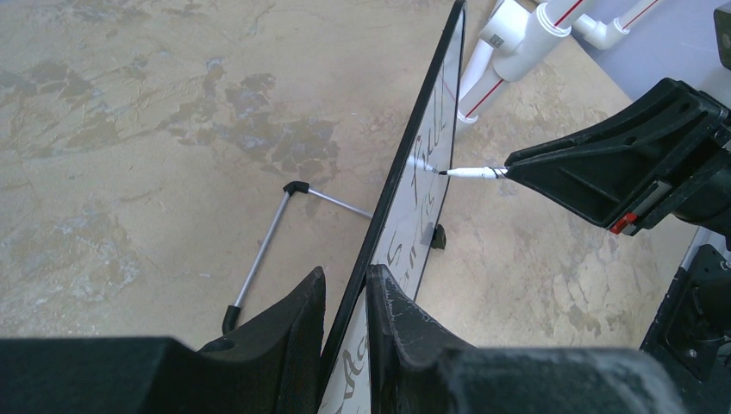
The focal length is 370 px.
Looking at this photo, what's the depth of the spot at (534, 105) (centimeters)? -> 53.6 cm
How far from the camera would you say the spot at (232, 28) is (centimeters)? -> 41.8 cm
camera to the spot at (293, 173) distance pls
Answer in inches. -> 14.9 in
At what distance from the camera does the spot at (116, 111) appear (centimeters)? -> 34.2 cm
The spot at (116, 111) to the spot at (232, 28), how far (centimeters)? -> 15.9 cm
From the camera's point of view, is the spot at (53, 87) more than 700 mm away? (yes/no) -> no
